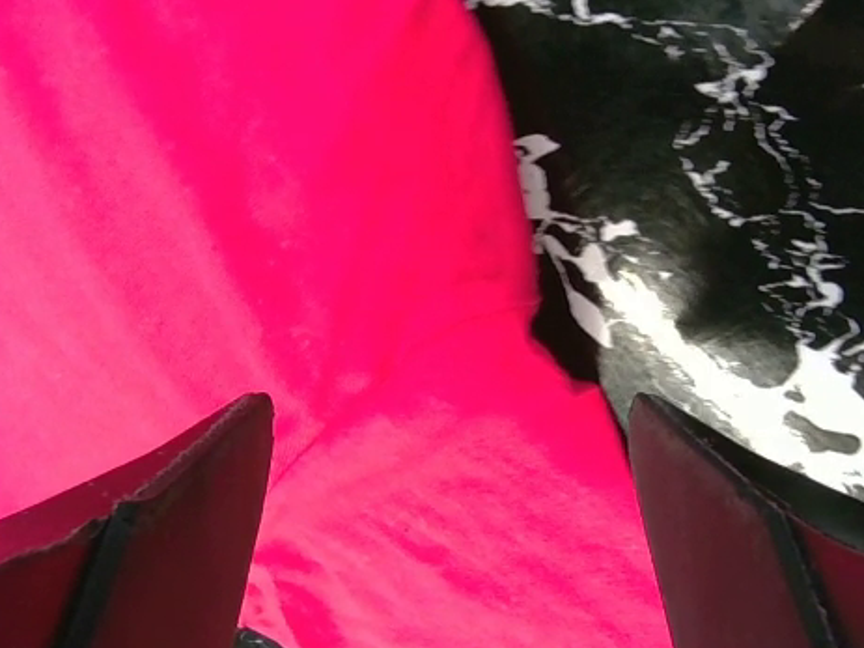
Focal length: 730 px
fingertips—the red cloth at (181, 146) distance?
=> About 11.3 cm
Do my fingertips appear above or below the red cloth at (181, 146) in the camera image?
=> Below
